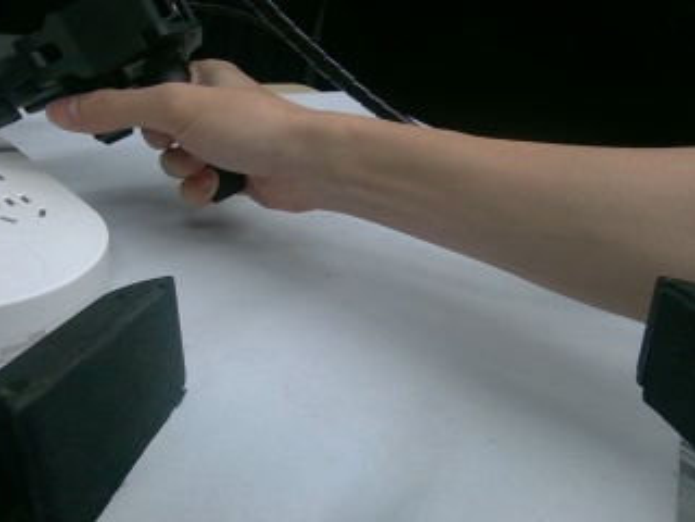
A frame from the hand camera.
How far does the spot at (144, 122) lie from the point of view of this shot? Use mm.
It's about 237 mm away.
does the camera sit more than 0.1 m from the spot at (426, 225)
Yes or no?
yes
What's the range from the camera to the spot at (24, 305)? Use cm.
Close to 17.8 cm.
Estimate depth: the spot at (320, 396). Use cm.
Depth: 21.1 cm.
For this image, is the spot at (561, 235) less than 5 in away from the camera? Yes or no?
no
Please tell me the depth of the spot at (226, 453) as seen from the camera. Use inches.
Maybe 6.9 in.
